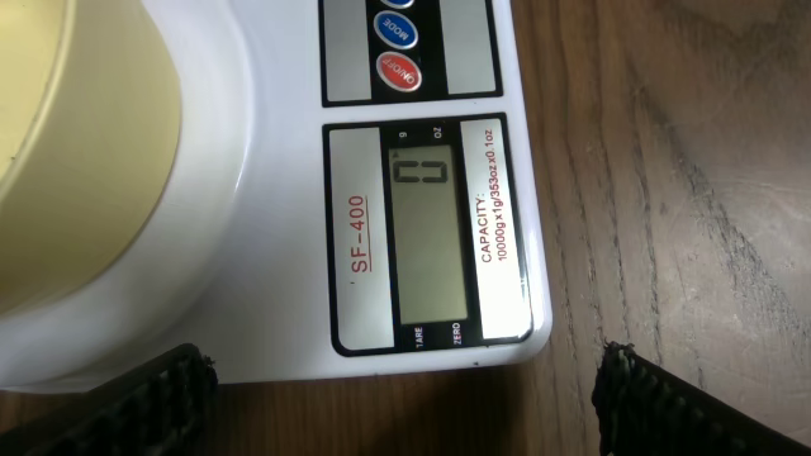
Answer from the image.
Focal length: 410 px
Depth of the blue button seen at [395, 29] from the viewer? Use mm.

134 mm

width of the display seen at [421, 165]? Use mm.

19 mm

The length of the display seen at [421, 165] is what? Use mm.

52 mm

